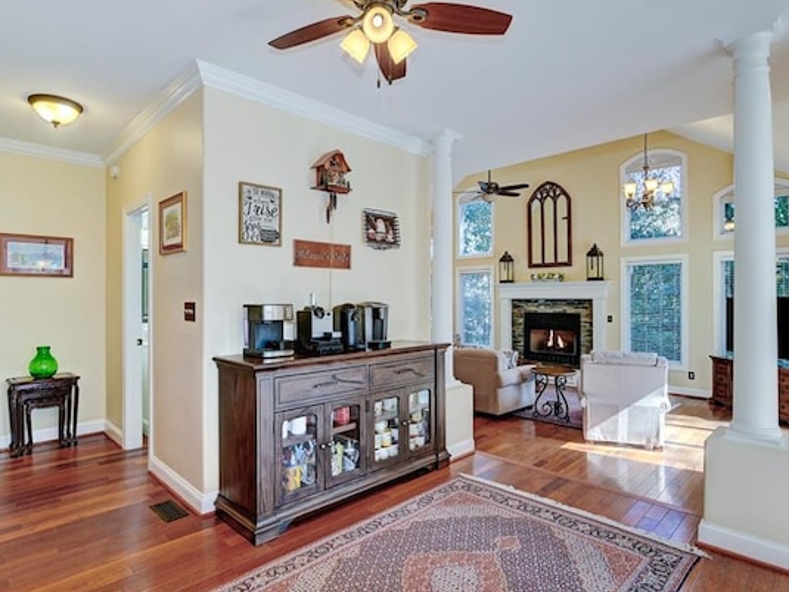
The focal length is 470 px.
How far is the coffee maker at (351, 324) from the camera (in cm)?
324.2
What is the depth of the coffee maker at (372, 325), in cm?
337.5
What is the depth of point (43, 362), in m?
4.117
